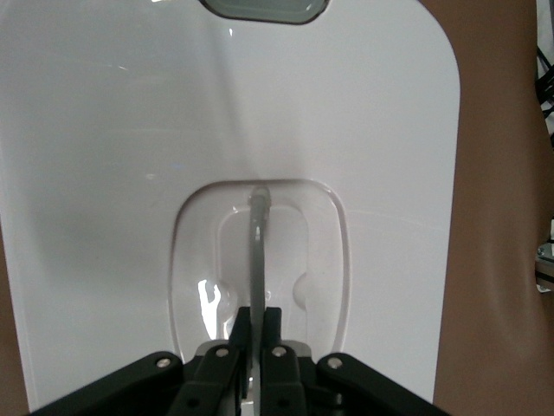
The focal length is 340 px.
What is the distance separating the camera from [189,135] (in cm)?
18.3

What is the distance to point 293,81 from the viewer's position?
0.184 metres

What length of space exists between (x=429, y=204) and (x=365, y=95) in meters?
0.083

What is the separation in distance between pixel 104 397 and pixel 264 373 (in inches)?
1.81

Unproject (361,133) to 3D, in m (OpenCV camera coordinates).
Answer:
(0.049, -0.046, 0.200)

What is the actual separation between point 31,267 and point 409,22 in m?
0.239

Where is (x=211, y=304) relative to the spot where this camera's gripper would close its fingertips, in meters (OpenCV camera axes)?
(-0.029, -0.008, 0.031)

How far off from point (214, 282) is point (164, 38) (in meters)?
0.132

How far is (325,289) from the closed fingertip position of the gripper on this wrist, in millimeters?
65

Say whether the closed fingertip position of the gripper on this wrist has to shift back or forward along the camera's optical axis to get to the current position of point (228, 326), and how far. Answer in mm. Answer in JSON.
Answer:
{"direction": "forward", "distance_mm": 32}

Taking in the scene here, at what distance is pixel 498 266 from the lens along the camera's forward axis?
53.6 cm

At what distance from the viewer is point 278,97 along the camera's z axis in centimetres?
18.5

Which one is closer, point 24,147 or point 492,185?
point 24,147

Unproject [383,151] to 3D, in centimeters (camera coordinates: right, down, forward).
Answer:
(6.3, -3.7, 20.5)

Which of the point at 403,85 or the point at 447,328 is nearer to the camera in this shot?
the point at 403,85

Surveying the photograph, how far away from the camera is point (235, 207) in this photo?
19.5cm

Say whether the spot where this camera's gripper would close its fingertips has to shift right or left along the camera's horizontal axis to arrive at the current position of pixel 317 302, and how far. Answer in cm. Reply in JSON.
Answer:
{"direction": "right", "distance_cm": 3.4}

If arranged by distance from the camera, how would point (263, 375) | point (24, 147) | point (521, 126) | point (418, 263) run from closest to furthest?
point (263, 375) → point (24, 147) → point (418, 263) → point (521, 126)

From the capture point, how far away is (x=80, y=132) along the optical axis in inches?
6.48

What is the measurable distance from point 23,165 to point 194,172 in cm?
7.9

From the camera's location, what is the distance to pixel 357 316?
8.74 inches

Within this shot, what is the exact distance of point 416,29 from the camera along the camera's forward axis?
18.6cm

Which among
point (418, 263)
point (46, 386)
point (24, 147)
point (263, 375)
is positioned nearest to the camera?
point (263, 375)

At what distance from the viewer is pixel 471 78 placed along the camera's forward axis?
495mm

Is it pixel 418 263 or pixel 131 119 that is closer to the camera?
pixel 131 119

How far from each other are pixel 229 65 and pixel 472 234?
1.621 feet

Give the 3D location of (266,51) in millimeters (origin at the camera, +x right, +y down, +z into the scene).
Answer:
(-7, -85, 177)
